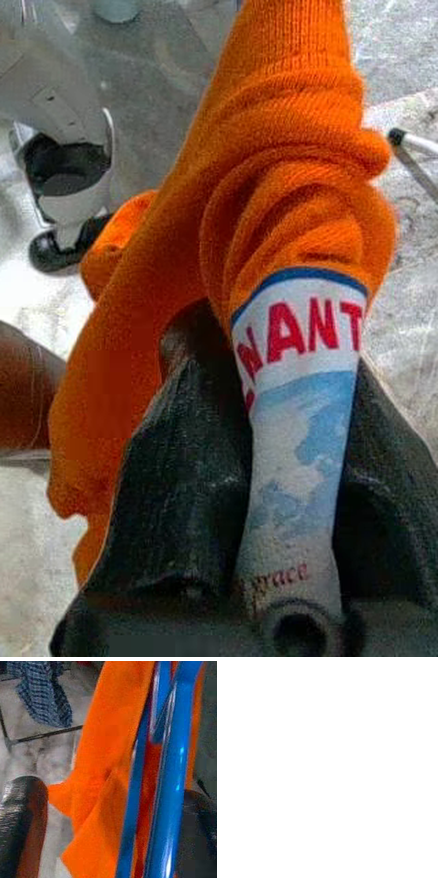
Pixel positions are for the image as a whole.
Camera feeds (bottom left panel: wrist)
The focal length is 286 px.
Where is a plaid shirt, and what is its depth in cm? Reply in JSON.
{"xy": [38, 664], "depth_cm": 72.0}
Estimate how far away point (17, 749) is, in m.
1.333
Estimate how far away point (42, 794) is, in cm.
9.0
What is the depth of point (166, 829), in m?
0.073
